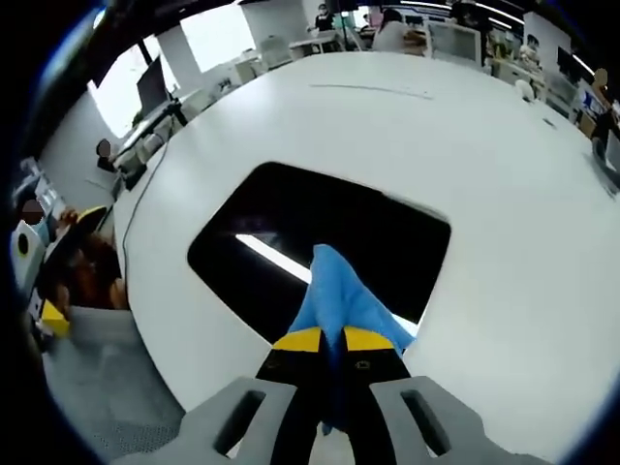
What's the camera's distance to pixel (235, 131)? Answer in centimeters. It's roughly 34.0 centimeters from the lens.
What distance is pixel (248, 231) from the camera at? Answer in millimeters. Approximately 187 millimeters.
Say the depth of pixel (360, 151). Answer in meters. Its depth is about 0.222 meters.
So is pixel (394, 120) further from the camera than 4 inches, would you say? Yes.
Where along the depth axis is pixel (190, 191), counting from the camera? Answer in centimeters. Maybe 26.4 centimeters.
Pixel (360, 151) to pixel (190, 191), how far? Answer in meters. Roughly 0.255 meters in a straight line.
